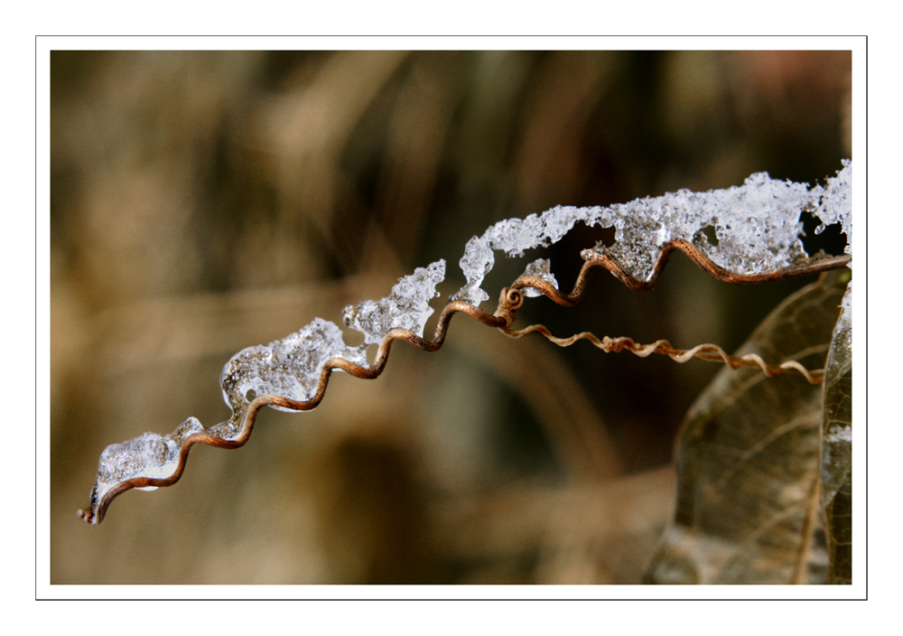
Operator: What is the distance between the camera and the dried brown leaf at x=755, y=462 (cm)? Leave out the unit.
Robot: 7.9
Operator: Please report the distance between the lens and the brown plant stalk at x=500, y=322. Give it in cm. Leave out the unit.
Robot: 6.1
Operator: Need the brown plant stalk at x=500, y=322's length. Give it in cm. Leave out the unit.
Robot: 8.4
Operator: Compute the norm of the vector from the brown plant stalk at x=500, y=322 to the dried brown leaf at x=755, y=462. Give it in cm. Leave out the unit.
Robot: 4.4
